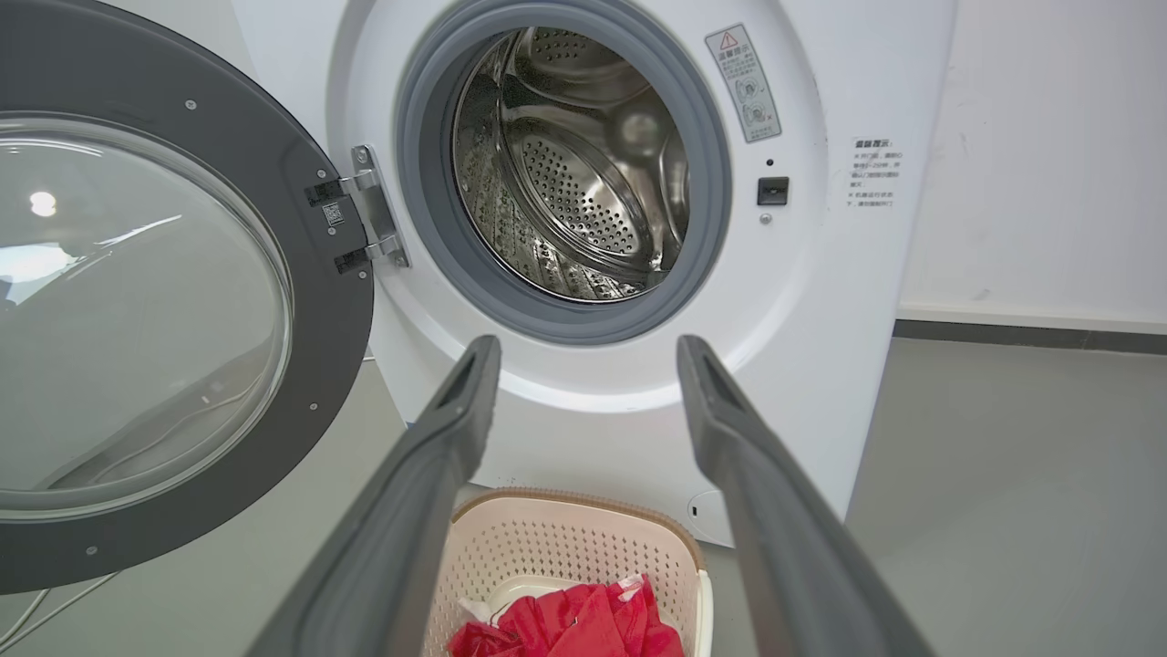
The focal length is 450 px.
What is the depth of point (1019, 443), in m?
0.68
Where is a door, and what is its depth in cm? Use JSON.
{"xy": [337, 301], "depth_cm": 48.6}
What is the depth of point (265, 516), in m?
0.79
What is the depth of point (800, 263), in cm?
37.4
